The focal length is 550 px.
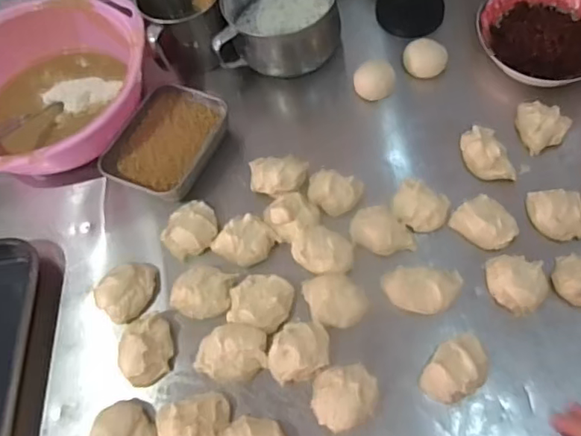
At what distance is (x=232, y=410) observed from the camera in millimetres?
570

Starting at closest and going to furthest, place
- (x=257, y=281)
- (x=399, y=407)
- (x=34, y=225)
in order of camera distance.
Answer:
(x=399, y=407)
(x=257, y=281)
(x=34, y=225)

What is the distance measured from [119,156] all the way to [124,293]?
0.556 ft

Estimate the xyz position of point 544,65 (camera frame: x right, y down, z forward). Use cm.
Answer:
(31.8, -19.0, 63.2)

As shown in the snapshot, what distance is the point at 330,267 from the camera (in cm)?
58.8

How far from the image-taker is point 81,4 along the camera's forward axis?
0.743 meters

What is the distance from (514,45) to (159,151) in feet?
1.512

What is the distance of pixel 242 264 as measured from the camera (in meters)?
0.616

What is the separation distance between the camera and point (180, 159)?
2.197 feet

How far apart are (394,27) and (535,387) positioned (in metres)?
0.504

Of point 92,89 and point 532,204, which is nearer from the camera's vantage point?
point 532,204

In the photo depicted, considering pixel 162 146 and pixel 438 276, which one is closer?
pixel 438 276

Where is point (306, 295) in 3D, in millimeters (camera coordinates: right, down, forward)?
(20, 76, 581)

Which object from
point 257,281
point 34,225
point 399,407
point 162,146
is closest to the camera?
point 399,407

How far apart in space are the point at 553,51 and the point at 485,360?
0.386 m

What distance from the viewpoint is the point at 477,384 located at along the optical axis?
512mm

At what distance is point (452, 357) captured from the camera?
523mm

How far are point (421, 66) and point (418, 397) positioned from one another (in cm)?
40.3

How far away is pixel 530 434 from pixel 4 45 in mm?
758

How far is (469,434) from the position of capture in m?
0.562

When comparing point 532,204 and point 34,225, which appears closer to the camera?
point 532,204

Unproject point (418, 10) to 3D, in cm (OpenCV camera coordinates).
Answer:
(18.2, -29.8, 74.4)

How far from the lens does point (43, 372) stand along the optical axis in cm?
63.8
